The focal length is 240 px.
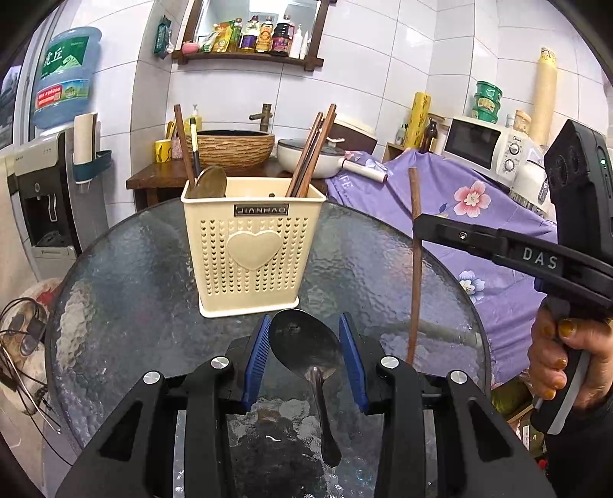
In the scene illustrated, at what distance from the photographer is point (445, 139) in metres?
0.937

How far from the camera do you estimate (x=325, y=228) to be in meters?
0.544

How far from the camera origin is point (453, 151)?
2.920ft

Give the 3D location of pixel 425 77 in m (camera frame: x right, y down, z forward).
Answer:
(0.772, -1.166, 1.030)

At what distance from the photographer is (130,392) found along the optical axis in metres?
0.052

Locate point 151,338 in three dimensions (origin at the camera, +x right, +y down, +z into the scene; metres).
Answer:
(-0.185, 0.097, 0.225)

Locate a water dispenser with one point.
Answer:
(42, 180)

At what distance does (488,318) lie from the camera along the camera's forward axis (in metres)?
0.529

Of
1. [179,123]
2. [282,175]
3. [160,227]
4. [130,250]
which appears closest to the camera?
[179,123]

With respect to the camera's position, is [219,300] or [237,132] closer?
[219,300]

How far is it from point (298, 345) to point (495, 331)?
0.702 m

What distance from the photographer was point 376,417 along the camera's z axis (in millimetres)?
196

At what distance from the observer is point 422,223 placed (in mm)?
150

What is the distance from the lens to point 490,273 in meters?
0.579

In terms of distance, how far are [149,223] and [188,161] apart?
0.320 m

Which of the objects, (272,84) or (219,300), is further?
(272,84)

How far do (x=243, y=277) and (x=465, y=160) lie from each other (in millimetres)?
1092

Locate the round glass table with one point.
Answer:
(115, 276)

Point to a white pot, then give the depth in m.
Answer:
[329,167], 0.856 m

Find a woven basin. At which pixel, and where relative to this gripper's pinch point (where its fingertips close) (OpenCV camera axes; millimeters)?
(234, 148), offset (-257, -428, 620)

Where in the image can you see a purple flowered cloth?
(479,215)

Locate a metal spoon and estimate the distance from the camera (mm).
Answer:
(307, 345), 123 mm

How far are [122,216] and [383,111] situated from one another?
58.91 inches
